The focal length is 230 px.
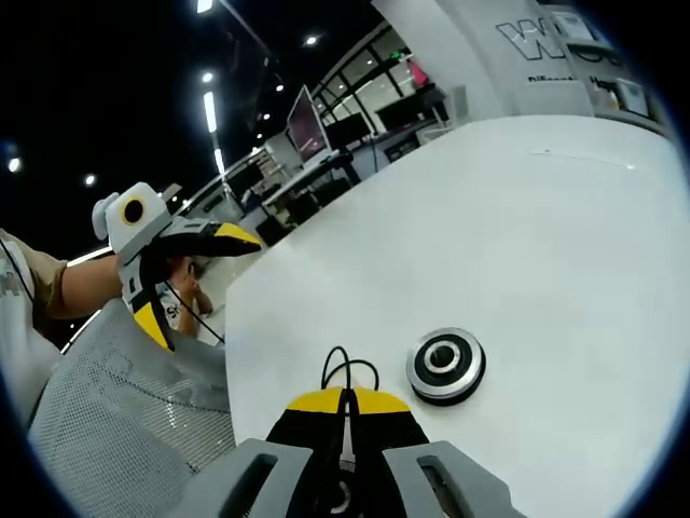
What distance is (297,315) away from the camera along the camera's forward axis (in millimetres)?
246

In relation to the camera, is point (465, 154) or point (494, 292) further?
point (465, 154)

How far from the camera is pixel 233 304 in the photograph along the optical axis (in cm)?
38.5

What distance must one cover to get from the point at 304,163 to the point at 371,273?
0.759 metres

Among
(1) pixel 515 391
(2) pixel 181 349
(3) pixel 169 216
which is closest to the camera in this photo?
(1) pixel 515 391

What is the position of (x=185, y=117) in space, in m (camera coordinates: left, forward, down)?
(2.160, 1.902, -2.078)

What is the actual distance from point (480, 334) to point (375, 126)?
13.687ft

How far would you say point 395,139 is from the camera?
70.25 inches

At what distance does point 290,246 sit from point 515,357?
43.9 cm

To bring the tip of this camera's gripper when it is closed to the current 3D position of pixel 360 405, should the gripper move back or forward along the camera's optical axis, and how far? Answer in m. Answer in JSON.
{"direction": "back", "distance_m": 0.043}

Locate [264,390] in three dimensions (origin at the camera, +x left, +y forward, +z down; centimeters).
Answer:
(7.5, 17.6, 10.5)

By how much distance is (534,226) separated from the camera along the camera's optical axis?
0.518ft

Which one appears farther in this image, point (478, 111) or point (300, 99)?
point (478, 111)

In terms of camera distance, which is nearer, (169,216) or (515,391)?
(515,391)

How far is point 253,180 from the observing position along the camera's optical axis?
3036 millimetres

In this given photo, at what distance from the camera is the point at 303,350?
0.639 ft

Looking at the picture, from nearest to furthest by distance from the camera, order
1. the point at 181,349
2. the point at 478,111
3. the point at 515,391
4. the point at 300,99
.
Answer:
the point at 515,391 → the point at 181,349 → the point at 300,99 → the point at 478,111

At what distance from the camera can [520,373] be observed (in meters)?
0.088

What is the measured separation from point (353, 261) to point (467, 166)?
0.288 metres

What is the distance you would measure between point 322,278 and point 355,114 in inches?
106.20

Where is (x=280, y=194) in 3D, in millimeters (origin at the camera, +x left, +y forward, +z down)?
(186, 583, -216)

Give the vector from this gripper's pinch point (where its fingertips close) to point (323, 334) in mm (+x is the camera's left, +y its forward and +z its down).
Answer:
(26, 73, -7)

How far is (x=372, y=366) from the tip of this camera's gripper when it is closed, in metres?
0.025

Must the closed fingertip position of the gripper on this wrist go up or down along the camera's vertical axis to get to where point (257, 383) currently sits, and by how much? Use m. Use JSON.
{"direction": "down", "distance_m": 0.043}

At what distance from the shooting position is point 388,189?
1.441 ft

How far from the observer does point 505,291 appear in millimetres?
133

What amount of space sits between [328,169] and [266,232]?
2916 mm
